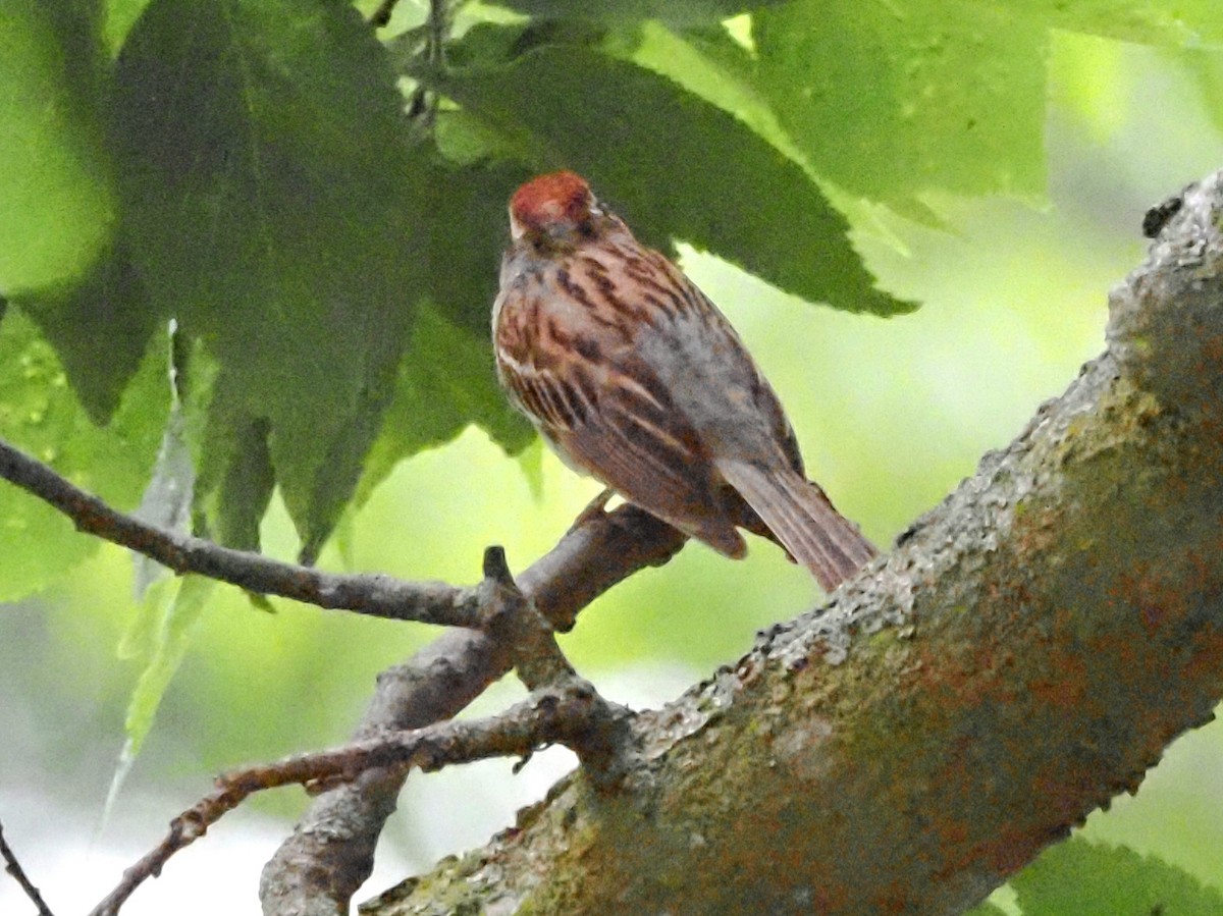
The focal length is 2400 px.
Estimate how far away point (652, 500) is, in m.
0.573
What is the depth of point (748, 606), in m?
0.691
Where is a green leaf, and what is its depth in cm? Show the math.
Position in the image: (667, 163)
Endpoints: (461, 46), (909, 306)
Apparent size = √((909 − 461)² + (306 − 46)²) = 518 px
Real size ≈ 10.0 cm
Distance from the camera = focal length × real size ÷ apparent size = 2400 × 10.0 ÷ 518 = 46.3 cm
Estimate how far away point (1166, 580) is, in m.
0.347
